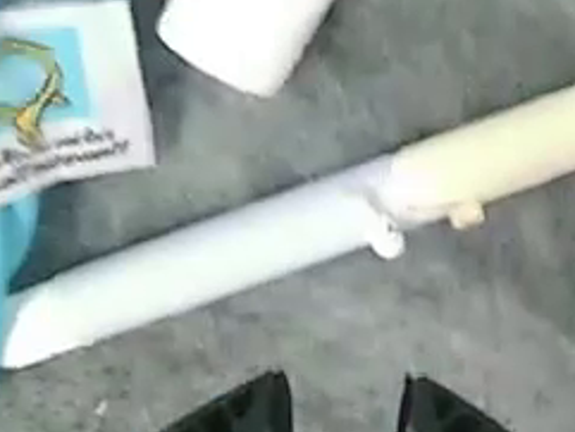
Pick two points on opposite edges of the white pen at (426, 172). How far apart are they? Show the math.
Physical span ≈ 1.3 cm
Endpoints: (416, 141), (444, 220)
Span in the image = √((444 − 416)² + (220 − 141)²) = 84 px
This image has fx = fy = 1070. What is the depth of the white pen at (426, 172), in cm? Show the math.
Depth = focal length × physical span / span in the image = 1070 × 1.3 / 84 = 16.6 cm
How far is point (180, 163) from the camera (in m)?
0.17
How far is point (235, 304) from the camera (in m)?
0.18
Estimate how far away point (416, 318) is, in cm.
17.6
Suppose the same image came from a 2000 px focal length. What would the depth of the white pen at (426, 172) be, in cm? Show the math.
Depth = focal length × physical span / span in the image = 2000 × 1.3 / 84 = 31.0 cm
